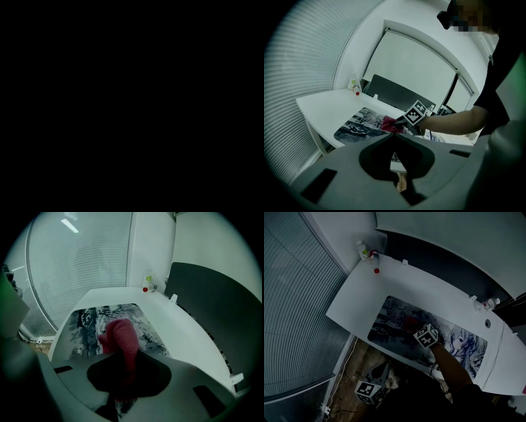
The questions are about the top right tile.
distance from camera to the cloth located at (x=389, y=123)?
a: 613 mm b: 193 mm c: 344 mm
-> c
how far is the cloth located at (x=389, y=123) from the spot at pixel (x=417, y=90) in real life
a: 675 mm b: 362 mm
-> a
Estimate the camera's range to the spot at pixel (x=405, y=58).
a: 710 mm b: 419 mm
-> a
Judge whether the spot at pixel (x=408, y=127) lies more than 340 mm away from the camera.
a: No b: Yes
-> a
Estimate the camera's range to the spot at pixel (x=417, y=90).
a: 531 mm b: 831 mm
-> b
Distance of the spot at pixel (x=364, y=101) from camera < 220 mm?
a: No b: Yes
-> a
